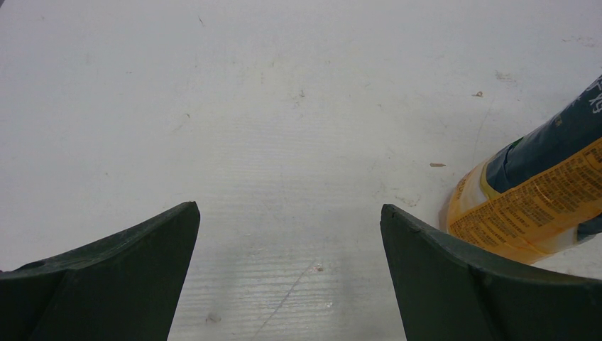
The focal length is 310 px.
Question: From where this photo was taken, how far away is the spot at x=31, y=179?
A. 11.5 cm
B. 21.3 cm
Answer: B.

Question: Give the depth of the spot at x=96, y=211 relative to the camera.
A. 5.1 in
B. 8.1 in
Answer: B.

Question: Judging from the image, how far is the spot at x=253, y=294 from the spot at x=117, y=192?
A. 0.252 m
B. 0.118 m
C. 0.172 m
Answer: B.

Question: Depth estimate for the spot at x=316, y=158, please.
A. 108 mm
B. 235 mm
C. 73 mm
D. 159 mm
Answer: B.

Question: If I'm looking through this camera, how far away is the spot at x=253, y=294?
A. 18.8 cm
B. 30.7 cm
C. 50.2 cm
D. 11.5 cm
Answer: A.

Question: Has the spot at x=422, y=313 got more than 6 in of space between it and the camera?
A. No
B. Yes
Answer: A.

